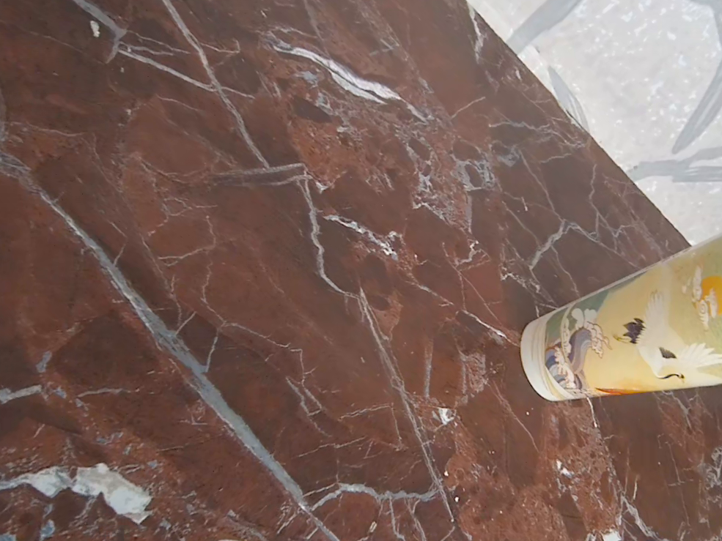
How far apart, point to point, are the spot at pixel (446, 163) and the spot at pixel (470, 93)? Use millimeters.
88

Estimate the camera's range to the spot at pixel (83, 34). Use millimeters.
269

The spot at pixel (446, 163) is further than the spot at pixel (342, 508) by how much? Use millimeters.
132

closer one? the spot at pixel (470, 93) / the spot at pixel (167, 195)
spot at pixel (167, 195)

what depth is the spot at pixel (82, 207) at
Use millimeters.
240

